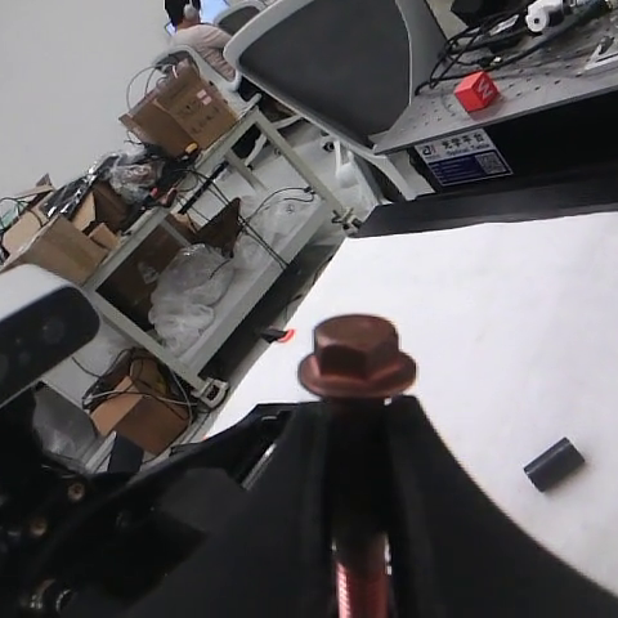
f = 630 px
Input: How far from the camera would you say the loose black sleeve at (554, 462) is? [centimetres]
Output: 39.3 cm
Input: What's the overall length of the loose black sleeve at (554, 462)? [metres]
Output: 0.035 m
